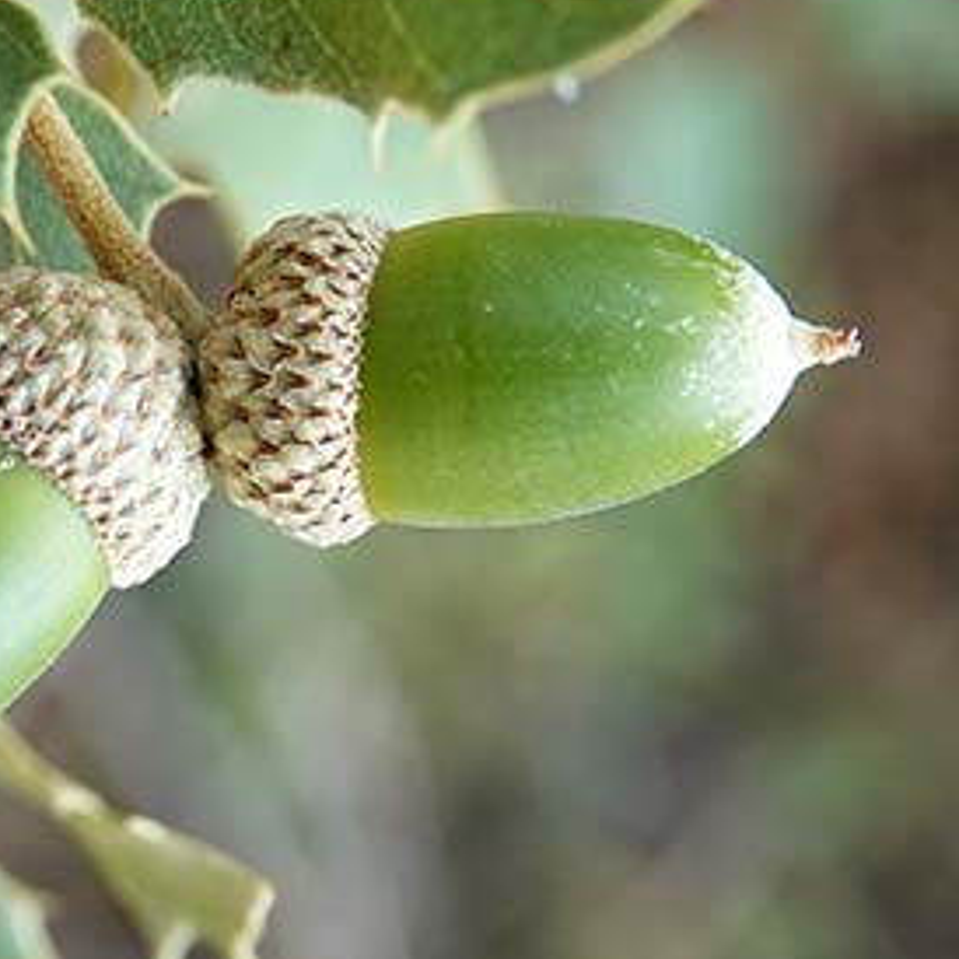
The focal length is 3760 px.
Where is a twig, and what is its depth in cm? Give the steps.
Position in the image: (106, 218)
Endpoints: (29, 117), (197, 337)
Size in the image = sqrt((197 - 29)^2 + (337 - 117)^2) = 277 px
Physical size ≈ 1.1 cm
Distance from the camera = focal length * physical size / size in the image = 3760 * 1.1 / 277 = 14.9 cm
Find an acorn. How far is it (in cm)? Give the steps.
Position in the image: (488, 369)
Endpoints: (208, 390), (852, 341)
Size in the image = sqrt((852 - 208)^2 + (390 - 341)^2) = 646 px
Physical size ≈ 2.5 cm
Distance from the camera = focal length * physical size / size in the image = 3760 * 2.5 / 646 = 14.6 cm
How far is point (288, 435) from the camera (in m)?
0.147
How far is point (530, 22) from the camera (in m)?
0.134
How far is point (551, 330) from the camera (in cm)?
14.7
